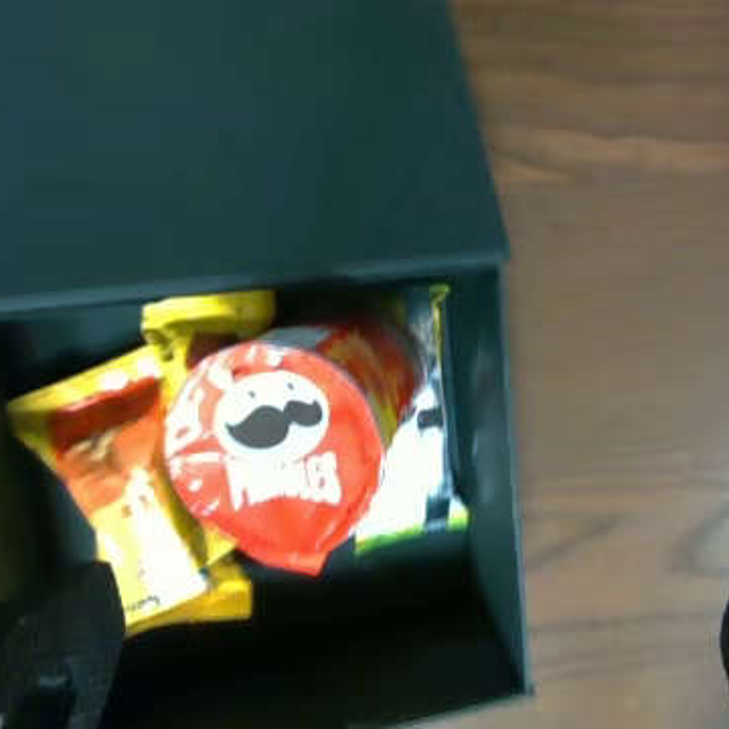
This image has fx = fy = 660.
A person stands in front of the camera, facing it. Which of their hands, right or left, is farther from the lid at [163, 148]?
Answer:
Left
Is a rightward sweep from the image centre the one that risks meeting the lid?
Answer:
No
